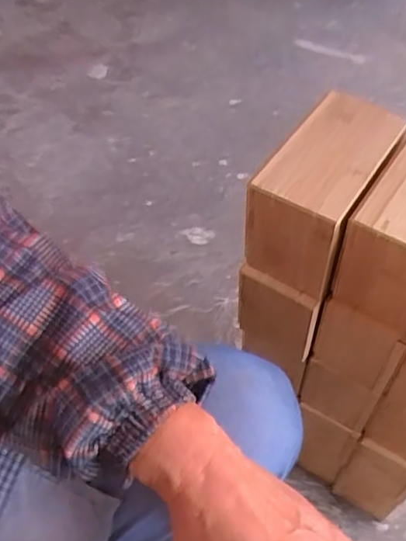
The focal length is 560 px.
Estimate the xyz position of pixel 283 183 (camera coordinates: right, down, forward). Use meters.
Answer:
(0.064, -0.068, 0.438)

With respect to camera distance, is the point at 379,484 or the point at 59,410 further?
the point at 379,484

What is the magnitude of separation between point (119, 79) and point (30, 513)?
3.895 feet

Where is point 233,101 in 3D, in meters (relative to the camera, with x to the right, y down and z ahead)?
(0.071, -0.390, 1.293)

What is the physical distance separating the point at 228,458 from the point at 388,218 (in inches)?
8.31

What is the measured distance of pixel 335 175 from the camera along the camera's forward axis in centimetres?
43.3

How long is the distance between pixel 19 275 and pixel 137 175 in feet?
2.752

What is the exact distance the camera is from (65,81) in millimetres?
1386

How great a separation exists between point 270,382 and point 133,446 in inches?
4.75

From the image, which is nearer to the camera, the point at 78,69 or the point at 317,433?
the point at 317,433

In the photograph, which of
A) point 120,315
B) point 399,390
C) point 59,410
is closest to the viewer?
point 59,410

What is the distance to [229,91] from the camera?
1326mm

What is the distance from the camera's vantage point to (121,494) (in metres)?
0.362

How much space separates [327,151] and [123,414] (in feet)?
0.880

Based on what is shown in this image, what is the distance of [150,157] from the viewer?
119.3 cm

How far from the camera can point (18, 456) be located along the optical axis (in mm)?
375

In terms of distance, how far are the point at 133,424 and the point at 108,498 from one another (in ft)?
0.273

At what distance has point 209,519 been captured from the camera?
29.7 centimetres

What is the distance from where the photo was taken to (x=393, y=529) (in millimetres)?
746

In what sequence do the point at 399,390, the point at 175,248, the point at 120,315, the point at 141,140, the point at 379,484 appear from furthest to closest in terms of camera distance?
the point at 141,140 > the point at 175,248 > the point at 379,484 > the point at 399,390 > the point at 120,315

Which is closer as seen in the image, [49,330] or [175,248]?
[49,330]

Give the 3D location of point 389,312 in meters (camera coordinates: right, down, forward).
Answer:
(0.155, 0.035, 0.457)

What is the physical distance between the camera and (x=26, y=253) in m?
0.346
